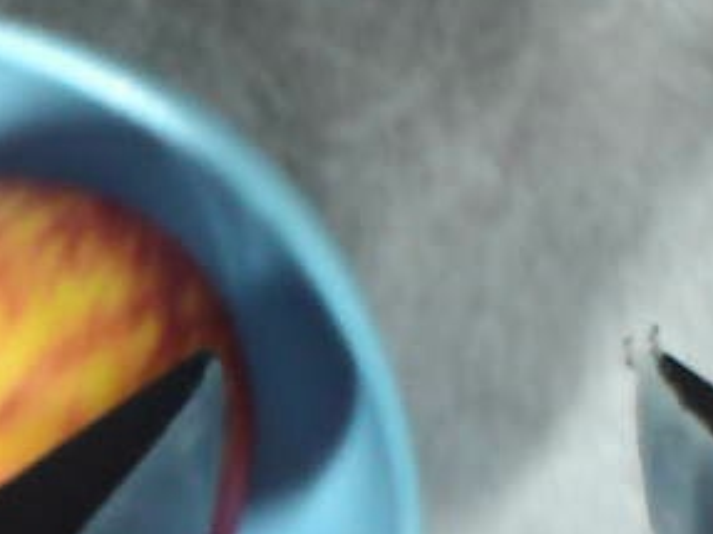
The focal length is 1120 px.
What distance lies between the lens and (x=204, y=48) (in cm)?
17.4

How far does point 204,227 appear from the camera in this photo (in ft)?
0.572

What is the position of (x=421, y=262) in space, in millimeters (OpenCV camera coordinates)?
(10, -1, 180)

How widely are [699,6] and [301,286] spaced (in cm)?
7.3

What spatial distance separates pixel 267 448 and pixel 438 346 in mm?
32

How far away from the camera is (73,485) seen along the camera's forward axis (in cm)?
9.9

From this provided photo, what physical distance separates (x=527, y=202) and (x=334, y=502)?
0.055 m

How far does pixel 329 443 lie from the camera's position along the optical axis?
177 millimetres

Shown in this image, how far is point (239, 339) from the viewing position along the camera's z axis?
17.9 centimetres

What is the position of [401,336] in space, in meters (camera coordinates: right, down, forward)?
(0.007, 0.011, 0.184)

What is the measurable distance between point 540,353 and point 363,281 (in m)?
0.031

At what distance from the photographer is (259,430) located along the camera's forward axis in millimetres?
183

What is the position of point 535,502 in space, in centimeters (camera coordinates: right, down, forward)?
(3.0, 3.9, 19.0)

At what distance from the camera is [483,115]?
0.172 m

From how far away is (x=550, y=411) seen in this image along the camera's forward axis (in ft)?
0.606

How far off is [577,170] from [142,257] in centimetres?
6.8

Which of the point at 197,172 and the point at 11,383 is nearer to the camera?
the point at 11,383

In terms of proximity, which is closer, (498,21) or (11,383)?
(11,383)

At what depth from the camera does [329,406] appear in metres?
0.176

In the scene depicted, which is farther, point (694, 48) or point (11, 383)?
point (694, 48)

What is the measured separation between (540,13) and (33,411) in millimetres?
92
